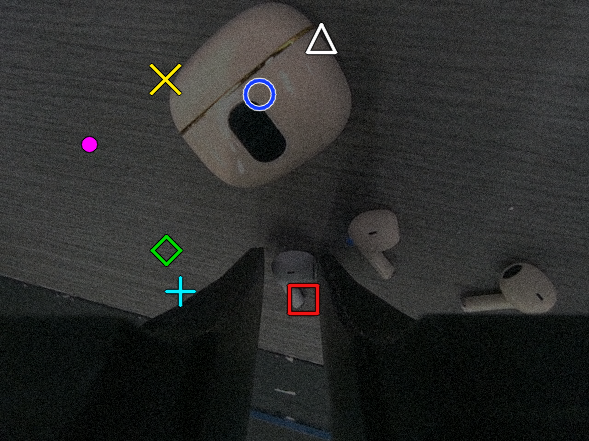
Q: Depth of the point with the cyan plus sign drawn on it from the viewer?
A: Estimated at 182 millimetres.
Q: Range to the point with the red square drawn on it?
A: Looks like 162 millimetres.
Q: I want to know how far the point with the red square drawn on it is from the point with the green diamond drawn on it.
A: Close to 68 millimetres.
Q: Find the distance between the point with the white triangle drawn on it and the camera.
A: Roughly 99 millimetres from the viewpoint.
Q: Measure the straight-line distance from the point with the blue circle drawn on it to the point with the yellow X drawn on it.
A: My estimate is 50 millimetres.
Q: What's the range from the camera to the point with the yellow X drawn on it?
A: Roughly 126 millimetres from the viewpoint.
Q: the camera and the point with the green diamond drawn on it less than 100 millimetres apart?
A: no
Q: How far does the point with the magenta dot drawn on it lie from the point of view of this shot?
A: Somewhere near 149 millimetres.
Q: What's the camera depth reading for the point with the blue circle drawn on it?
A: 97 millimetres or so.
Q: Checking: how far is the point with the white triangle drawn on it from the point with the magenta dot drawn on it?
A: ~107 millimetres
